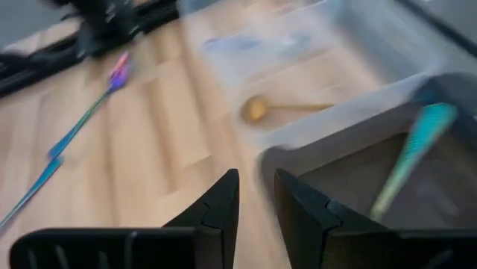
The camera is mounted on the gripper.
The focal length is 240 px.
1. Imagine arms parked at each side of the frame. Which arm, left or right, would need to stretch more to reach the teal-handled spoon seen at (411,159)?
left
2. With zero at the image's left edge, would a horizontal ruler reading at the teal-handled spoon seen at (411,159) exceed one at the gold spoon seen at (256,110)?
yes
